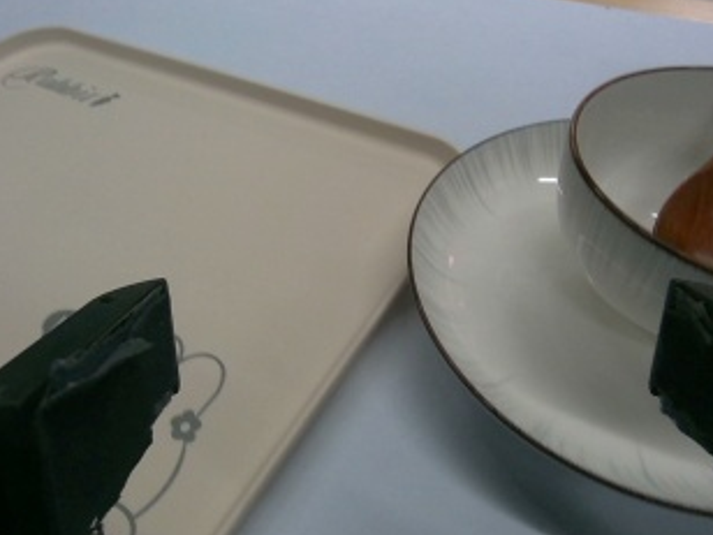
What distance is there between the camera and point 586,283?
210mm

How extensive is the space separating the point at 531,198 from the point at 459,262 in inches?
2.22

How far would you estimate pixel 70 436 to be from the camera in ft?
0.207

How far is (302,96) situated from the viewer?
306mm

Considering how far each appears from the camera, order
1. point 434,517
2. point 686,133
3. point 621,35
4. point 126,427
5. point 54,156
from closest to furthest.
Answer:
point 126,427 < point 434,517 < point 686,133 < point 54,156 < point 621,35

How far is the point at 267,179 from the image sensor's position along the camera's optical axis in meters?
0.274

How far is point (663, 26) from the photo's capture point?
36.0 centimetres

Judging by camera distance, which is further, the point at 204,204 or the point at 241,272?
the point at 204,204

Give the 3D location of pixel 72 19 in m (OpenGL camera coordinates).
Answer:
(-0.240, 0.210, -0.430)

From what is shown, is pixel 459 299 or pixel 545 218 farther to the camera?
pixel 545 218

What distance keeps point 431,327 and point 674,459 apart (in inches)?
3.47

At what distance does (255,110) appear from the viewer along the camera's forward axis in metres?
0.317

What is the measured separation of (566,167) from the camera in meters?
0.165

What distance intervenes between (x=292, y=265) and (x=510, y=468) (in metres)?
0.125

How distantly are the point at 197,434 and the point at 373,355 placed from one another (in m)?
0.072

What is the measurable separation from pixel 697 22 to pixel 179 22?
400 millimetres

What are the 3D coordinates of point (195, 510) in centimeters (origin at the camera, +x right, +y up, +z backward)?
(-5.3, -8.1, -16.8)

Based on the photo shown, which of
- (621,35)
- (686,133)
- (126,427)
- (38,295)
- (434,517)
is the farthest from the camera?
(621,35)

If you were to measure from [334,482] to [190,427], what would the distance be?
5.7 centimetres

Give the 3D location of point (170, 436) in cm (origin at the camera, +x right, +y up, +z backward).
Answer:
(-6.8, -6.2, -18.5)

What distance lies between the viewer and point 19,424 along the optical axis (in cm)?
5.7

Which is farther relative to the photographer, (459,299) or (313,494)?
(459,299)

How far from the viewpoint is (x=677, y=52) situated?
33.6 centimetres
